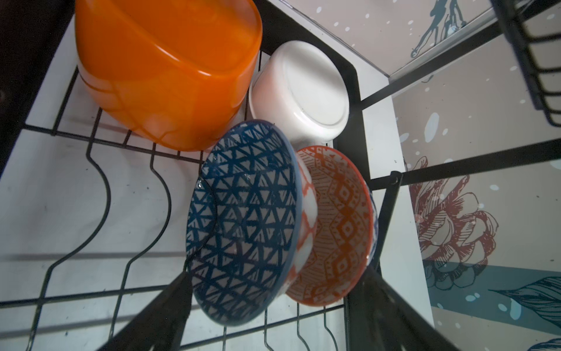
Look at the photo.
If the robot picked up the orange bowl located at x=169, y=69, it would carry it to the white bowl located at x=303, y=94 by moving it to the right in the frame.
Compared with the white bowl located at x=303, y=94, the orange bowl located at x=169, y=69 is, in distance from the camera, closer.
